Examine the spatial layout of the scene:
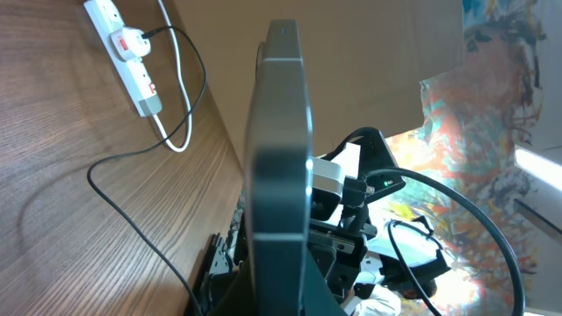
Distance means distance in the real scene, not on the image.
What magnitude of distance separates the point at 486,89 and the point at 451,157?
0.600m

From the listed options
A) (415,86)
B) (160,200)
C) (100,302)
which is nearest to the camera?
(100,302)

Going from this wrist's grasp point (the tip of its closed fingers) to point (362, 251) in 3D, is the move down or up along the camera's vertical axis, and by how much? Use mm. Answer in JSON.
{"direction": "down", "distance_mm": 42}

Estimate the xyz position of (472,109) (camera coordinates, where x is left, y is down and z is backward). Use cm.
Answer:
(-155.1, -40.2, -228.4)

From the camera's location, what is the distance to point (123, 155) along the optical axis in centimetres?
45.4

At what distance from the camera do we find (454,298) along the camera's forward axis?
316.6 centimetres

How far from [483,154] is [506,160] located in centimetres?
20.6

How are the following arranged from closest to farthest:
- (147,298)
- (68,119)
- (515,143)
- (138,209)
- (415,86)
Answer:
(68,119) < (147,298) < (138,209) < (415,86) < (515,143)

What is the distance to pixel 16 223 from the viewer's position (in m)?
0.282

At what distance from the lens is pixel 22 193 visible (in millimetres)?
294

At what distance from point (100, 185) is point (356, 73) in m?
0.753

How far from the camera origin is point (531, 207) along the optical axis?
2593mm

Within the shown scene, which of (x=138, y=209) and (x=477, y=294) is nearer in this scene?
(x=138, y=209)

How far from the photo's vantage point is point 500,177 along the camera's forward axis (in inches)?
98.44

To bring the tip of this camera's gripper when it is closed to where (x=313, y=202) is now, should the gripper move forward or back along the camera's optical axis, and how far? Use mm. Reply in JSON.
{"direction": "forward", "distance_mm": 98}

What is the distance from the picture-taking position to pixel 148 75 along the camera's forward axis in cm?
58.6

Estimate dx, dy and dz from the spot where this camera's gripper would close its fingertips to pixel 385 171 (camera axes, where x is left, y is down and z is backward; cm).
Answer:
(-9.3, -2.2, -15.4)

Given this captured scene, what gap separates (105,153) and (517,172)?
122.30 inches

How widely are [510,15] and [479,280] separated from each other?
2.594 m

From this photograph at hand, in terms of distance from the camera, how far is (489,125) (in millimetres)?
2329

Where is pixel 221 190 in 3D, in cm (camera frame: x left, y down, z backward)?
(17.0, 8.9, -81.0)

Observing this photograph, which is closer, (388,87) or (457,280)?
(388,87)

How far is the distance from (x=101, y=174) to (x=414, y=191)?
2.708m

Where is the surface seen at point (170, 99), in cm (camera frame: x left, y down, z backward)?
(25.4, -13.6, -65.1)

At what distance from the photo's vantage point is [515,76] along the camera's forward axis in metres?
2.163

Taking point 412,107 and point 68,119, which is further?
point 412,107

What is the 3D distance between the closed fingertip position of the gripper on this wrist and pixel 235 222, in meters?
0.782
